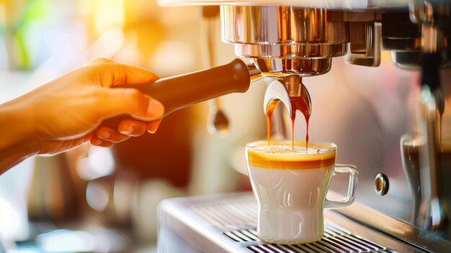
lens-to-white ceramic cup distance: 78 centimeters
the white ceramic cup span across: 8 centimeters
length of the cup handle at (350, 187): 4 centimeters
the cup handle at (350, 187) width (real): 2 centimeters
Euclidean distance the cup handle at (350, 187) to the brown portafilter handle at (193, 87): 17 centimeters
